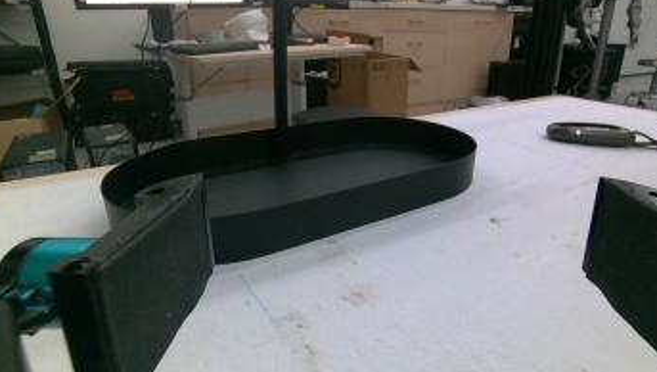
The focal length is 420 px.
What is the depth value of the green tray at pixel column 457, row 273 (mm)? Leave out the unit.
Not found

